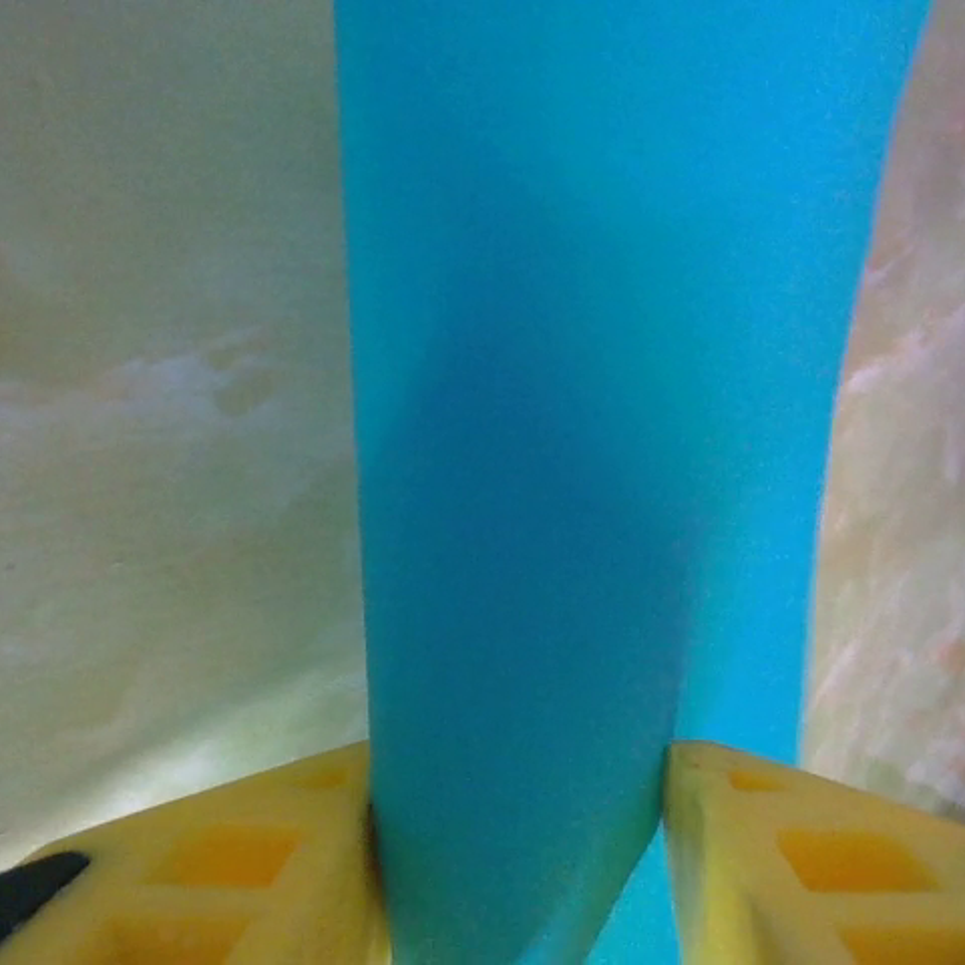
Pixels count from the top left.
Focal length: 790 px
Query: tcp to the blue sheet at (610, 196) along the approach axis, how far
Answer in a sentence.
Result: To be level with the blue sheet, the gripper must still advance 34 millimetres.
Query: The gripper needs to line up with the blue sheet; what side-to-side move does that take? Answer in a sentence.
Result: For the fingers to line up with the blue sheet, the hand should shift 9 millimetres right.
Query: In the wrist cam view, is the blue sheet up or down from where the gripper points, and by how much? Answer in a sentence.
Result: Seen from the wrist camera, the blue sheet sits off the gripper axis vertically, at 56 millimetres up.
